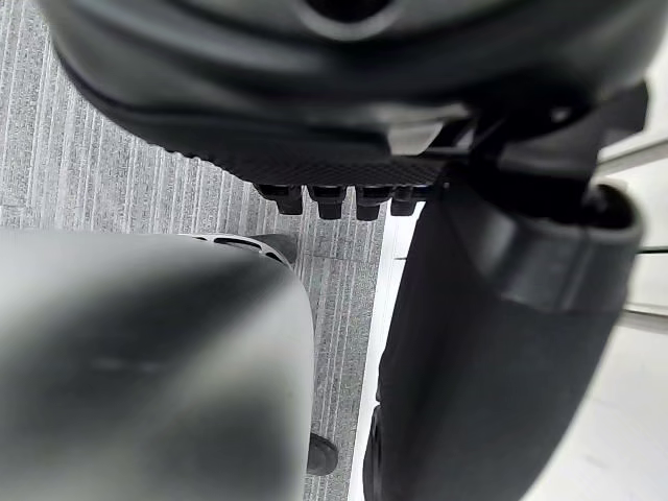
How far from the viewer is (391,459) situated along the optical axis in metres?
0.064

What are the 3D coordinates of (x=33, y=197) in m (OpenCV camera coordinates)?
(-0.569, -0.123, 0.558)

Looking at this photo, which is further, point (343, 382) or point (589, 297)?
point (343, 382)

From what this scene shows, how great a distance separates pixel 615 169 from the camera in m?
0.148

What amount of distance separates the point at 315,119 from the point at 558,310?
47 millimetres

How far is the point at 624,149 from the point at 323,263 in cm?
51.3

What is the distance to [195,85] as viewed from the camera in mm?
45

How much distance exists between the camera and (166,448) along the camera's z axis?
0.064 m

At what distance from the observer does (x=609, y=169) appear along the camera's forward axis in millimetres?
152

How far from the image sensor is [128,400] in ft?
0.213

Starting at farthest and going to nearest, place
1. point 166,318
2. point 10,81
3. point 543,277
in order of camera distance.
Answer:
point 10,81 > point 166,318 > point 543,277

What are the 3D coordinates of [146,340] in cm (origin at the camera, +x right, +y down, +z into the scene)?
(-5.1, 1.9, 7.9)

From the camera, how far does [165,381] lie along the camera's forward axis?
2.96 inches

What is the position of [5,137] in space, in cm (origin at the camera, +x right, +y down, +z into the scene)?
(-62.0, -23.3, 54.7)

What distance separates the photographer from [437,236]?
5.2 cm

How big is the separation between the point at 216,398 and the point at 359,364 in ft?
1.756

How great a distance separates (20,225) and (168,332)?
2.386ft

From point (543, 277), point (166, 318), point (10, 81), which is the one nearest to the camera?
point (543, 277)

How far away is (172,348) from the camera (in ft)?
0.265

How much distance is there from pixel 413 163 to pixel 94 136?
0.723m

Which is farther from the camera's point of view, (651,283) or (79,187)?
(79,187)

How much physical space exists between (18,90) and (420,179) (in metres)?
0.829

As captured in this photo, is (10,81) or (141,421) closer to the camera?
(141,421)
